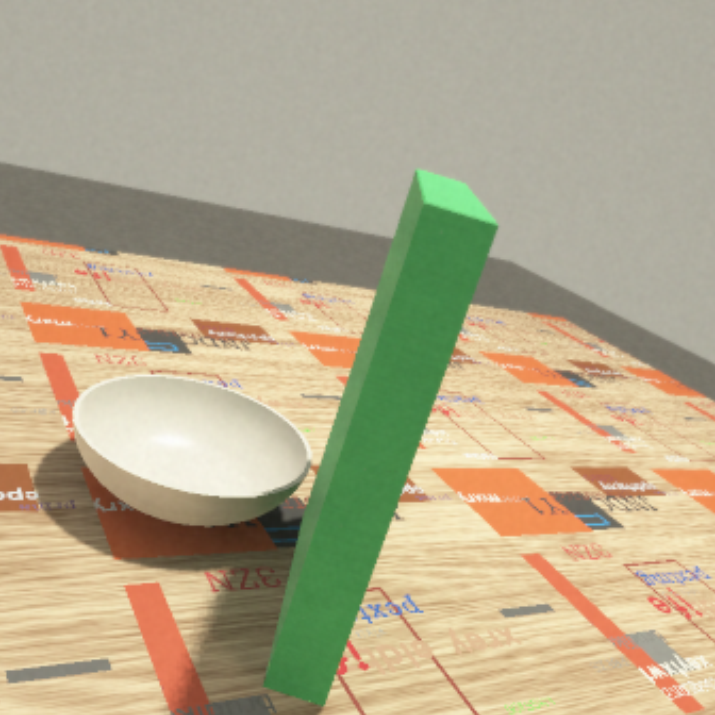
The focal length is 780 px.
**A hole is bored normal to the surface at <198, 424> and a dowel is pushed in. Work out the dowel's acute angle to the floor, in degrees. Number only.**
43

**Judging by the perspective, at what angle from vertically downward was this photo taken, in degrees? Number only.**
72

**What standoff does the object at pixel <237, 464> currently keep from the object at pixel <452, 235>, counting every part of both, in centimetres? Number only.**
0.5

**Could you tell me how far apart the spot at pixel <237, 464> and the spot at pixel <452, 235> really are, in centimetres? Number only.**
28.2

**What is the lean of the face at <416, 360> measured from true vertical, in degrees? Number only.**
0

